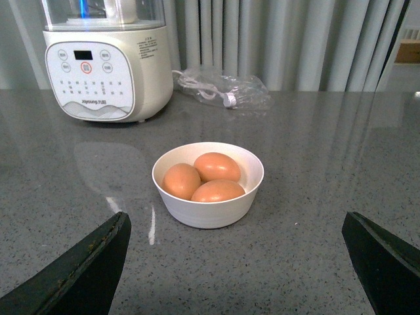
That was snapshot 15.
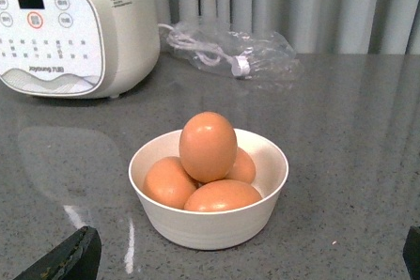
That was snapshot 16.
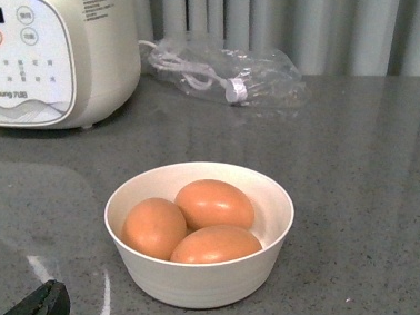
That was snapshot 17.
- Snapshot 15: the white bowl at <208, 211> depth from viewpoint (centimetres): 23.5
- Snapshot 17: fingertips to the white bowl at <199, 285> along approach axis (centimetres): 10.8
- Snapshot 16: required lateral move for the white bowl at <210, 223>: left
